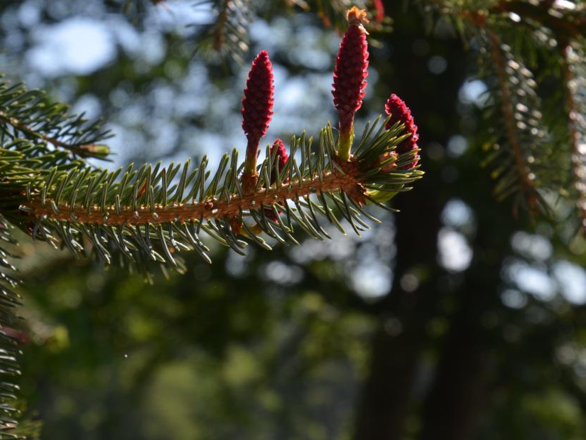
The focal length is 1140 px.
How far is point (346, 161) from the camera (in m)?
0.343
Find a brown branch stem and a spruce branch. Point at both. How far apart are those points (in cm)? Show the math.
Brown branch stem: at (205, 205), depth ≈ 35.8 cm
Spruce branch: at (215, 200), depth ≈ 35.7 cm
Offset in the image plane ≈ 0.4 cm
Depth offset = 35.8 - 35.7 = 0.1 cm
Total distance = sqrt(offset in the image plane^2 + depth offset^2) = sqrt(0.4^2 + 0.1^2) = 0.4 cm
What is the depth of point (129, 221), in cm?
36.1
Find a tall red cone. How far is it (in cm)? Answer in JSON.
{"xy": [350, 77], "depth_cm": 32.9}
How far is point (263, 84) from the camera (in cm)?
33.6
